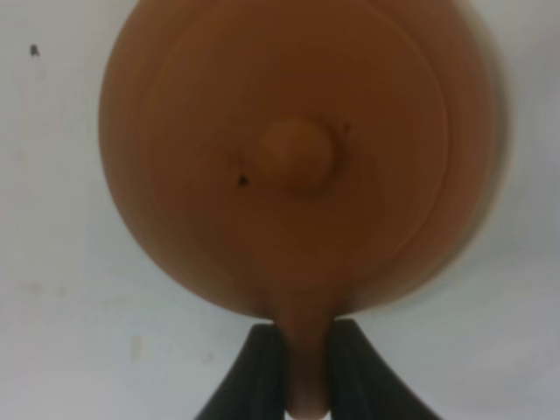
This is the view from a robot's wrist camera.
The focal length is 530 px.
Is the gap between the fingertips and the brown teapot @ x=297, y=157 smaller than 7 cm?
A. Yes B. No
A
